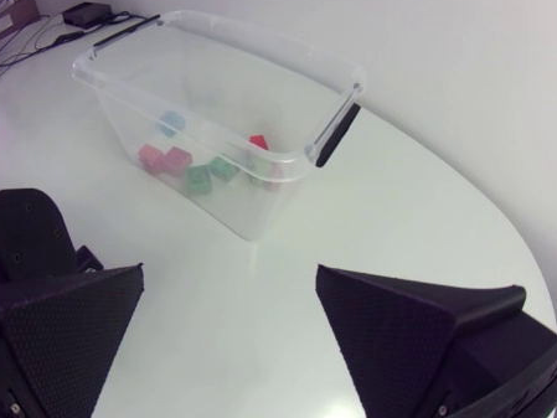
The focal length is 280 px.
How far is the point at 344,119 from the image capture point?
24.1 centimetres

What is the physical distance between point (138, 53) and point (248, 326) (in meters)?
0.363

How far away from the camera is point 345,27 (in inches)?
17.31

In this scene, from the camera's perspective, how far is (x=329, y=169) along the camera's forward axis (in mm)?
418

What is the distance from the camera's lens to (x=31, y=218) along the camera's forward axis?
119 millimetres

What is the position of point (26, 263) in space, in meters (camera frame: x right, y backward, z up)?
(-0.139, -0.109, -0.033)

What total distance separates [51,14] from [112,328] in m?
2.035

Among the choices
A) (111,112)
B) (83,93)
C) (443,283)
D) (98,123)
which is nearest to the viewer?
(111,112)

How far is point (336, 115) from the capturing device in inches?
8.80

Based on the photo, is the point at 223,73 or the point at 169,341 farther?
the point at 223,73

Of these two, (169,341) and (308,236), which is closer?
(169,341)

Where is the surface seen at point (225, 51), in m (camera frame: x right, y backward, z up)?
(-0.064, -0.328, 0.209)

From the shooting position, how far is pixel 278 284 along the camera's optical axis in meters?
0.313

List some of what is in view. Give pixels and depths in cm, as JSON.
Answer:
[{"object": "container", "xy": [218, 47], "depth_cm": 32.8}]

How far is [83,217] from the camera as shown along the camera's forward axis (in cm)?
31.2

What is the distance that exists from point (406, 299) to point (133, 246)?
322 mm

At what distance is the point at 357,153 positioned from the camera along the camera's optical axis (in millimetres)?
449

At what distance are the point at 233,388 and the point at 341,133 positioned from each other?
0.875 feet
